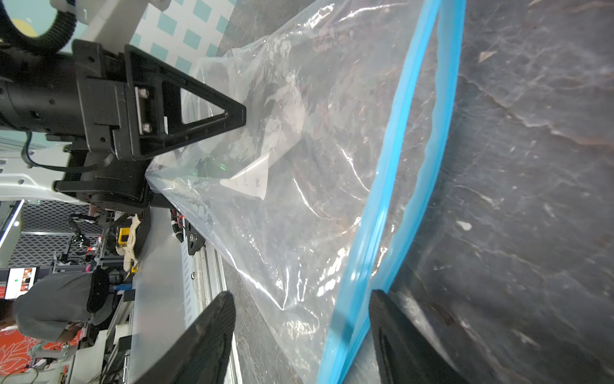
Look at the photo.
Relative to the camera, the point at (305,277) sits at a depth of 16.0 cm.
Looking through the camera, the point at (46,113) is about 14.9 cm away.
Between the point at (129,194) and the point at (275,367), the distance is 24.9 cm.
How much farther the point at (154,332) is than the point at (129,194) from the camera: 14.5 cm.
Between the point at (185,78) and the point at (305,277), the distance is 15.9 cm.
